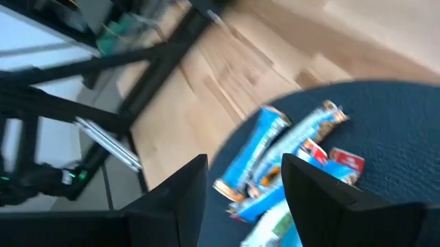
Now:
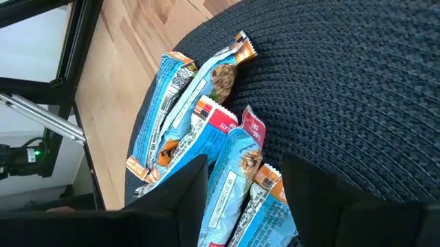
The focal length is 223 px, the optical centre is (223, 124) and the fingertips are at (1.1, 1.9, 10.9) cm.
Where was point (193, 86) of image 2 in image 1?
[299, 131]
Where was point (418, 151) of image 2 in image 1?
out of view
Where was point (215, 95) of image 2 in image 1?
[315, 139]
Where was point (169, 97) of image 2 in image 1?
[269, 137]
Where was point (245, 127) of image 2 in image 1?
[338, 161]
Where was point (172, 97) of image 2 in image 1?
[271, 137]
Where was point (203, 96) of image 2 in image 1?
[309, 138]
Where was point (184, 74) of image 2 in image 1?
[280, 123]
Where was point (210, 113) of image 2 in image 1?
[312, 150]
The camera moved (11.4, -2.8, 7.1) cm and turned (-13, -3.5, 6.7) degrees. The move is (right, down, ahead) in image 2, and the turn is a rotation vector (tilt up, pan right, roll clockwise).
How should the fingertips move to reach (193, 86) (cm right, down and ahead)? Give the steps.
In image 1: (299, 131)
Lens distortion: small
Corrected for the turn = (299, 131) rotated by (13, 3.5, -6.7) degrees = (314, 69)
Shift in x = 314 - 193 = 121 px
Pixels from centre = 314 - 223 = 91 px
Depth = (focal length · move right - pixels from centre · move ahead) / shift = (223 · 11.4 - 91 · 7.1) / 121 = (2542.2 - 646.1) / 121 = 1896.1 / 121 = 15.7 cm
Right of the camera = (x - centre x) · depth / focal length = (193 - 223) · 15.7 / 223 = -2.1 cm
Down from the camera = (y - centre y) · depth / focal length = (86 - 124) · 15.7 / 223 = -2.7 cm
Offset = (right, down, depth) - fingertips = (-2.1, -2.7, 15.7) - (1.1, 1.9, 10.9) = (-3.2, -4.6, 4.8) cm
Would closing now pinch that exact spot? no
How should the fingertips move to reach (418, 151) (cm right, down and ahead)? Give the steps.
In image 1: out of view, so can't triangulate
Estimated depth ≈ 9.5 cm
Right of the camera = (x - centre x) · depth / focal length = (418 - 223) · 9.5 / 223 = 8.3 cm
Down from the camera = (y - centre y) · depth / focal length = (151 - 124) · 9.5 / 223 = 1.2 cm
Offset = (right, down, depth) - fingertips = (8.3, 1.2, 9.5) - (1.1, 1.9, 10.9) = (7.2, -0.7, -1.4) cm
Would closing now pinch that exact spot? no
